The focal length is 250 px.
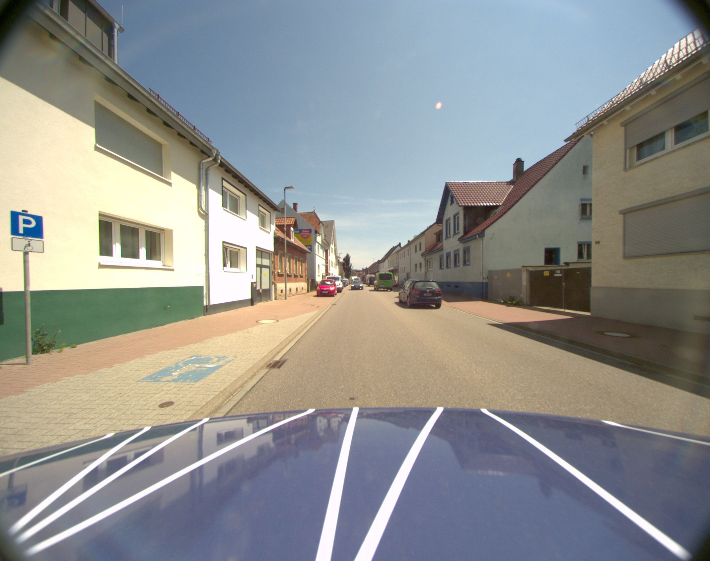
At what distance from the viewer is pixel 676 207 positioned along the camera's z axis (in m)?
6.47

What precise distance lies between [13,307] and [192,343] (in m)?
2.95

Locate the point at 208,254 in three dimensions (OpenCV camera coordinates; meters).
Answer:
(-5.89, -1.13, 9.91)

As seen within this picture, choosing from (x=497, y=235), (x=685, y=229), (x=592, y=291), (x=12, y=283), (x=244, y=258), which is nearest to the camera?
(x=12, y=283)

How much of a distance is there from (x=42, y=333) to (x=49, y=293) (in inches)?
31.2

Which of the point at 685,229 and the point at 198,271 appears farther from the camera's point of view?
the point at 198,271

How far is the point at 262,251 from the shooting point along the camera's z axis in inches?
600

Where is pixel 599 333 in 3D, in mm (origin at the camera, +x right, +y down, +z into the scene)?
(6847, 1411, 7020)

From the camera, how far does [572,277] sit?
9.92m

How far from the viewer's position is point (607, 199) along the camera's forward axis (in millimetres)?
8290

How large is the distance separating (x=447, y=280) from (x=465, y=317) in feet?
42.3

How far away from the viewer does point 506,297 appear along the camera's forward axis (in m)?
14.3

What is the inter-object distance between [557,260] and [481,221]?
5.61m

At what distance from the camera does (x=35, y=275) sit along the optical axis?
4.82 metres

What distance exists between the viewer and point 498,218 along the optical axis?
16346 mm

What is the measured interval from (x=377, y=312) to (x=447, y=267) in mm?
13313

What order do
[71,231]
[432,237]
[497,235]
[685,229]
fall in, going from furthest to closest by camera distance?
[432,237], [497,235], [685,229], [71,231]

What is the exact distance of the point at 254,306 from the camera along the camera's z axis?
13917mm

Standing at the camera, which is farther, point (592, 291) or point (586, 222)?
point (586, 222)

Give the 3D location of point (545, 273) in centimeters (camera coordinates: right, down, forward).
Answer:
(860, -44, 1134)

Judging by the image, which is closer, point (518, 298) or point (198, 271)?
point (198, 271)

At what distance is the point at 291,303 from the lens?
669 inches

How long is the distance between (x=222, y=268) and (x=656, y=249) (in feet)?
48.3
